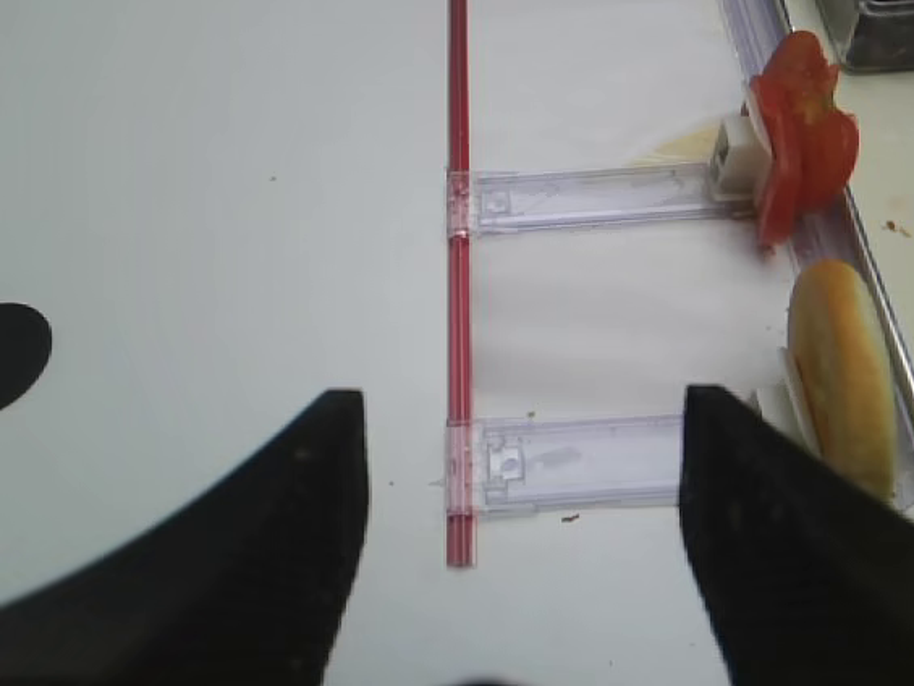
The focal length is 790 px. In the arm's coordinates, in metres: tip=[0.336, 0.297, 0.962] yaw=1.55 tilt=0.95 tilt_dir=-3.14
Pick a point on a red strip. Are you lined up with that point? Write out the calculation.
Red strip: pixel (460, 232)
Where the gripper would land if lowered straight down: (535, 639)
Gap right in the image ~ -0.035 m
Gap up in the image ~ 0.184 m
Image right, in the arm's axes = (cos(yaw), sin(yaw)) = (cos(1.55), sin(1.55)) = (0.021, 1.000)
Image up, in the arm's axes = (-sin(yaw), cos(yaw)) = (-1.000, 0.021)
Move = gap right * image right + gap up * image up = -0.035 * (0.021, 1.000) + 0.184 * (-1.000, 0.021) = (-0.185, -0.031) m
Target = tip + move = (0.336, 0.297) + (-0.185, -0.031) = (0.151, 0.266) m
Distance to move = sqrt((-0.185)**2 + (-0.031)**2) = 0.188 m
Lined up (within 0.02 m)? 0.188 >= 0.02, so no
